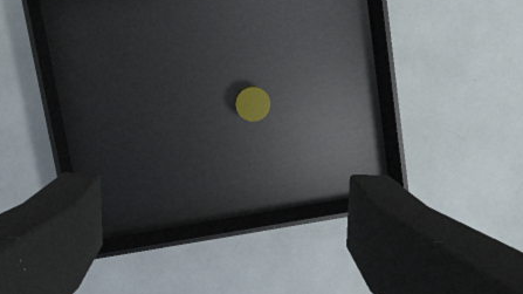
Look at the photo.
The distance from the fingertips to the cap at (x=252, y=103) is 31.3 cm.
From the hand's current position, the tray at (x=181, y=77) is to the left.
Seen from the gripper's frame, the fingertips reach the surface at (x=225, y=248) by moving 0.1 cm right, 16.2 cm down and 32.4 cm forward.
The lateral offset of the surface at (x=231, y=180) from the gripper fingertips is 0.6 cm right.
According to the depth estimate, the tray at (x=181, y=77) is 45.5 cm from the camera.
